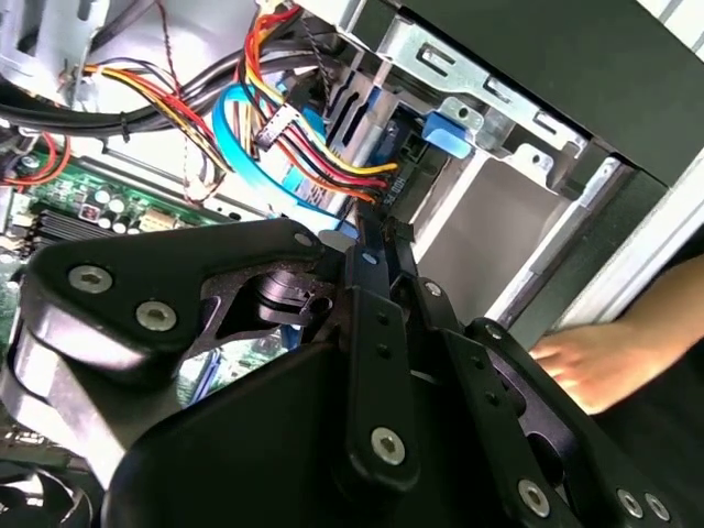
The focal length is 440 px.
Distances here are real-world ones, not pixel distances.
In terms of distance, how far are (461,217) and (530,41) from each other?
14.7 centimetres

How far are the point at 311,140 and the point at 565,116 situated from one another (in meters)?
0.085

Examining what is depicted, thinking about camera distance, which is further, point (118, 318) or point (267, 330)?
point (267, 330)

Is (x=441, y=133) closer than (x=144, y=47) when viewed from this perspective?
Yes

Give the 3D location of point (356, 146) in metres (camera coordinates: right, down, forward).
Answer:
(0.003, -0.045, 0.170)

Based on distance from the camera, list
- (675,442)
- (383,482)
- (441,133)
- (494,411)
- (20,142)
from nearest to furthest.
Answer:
(383,482) → (494,411) → (441,133) → (20,142) → (675,442)

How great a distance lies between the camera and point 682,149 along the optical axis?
0.510 feet

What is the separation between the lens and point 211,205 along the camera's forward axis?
0.308m

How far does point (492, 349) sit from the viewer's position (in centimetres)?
11.4

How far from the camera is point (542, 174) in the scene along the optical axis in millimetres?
168

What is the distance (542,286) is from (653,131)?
0.068 m

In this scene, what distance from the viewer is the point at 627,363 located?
425 mm

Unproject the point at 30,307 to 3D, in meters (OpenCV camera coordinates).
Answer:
(-0.048, 0.007, 0.065)

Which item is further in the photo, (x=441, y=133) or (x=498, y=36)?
(x=441, y=133)

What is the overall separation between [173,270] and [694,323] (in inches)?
20.49

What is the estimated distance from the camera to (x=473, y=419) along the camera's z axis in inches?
3.05

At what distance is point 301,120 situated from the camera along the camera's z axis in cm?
13.7

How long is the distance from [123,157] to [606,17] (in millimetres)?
273

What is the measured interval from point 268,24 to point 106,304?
0.407ft

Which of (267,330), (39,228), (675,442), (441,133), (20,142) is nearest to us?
(267,330)

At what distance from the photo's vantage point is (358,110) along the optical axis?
0.197 meters

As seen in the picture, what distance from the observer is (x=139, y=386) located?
68 mm

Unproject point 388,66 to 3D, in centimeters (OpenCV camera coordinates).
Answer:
(1.6, -8.0, 17.8)
